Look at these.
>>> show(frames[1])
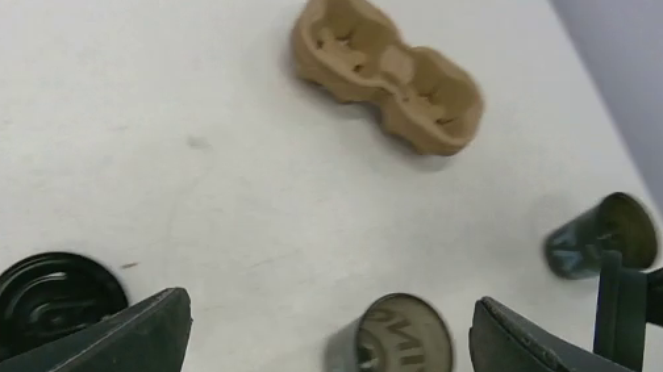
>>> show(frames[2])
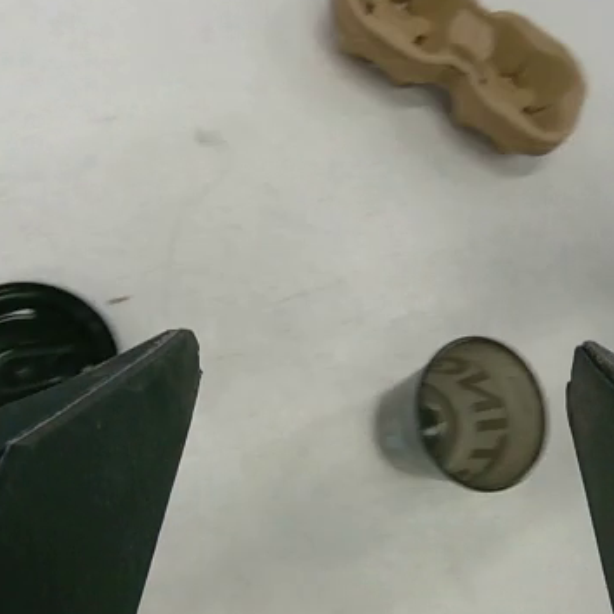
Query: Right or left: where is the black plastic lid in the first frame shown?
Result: Left.
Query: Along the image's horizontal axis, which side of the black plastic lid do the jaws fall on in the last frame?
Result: Right.
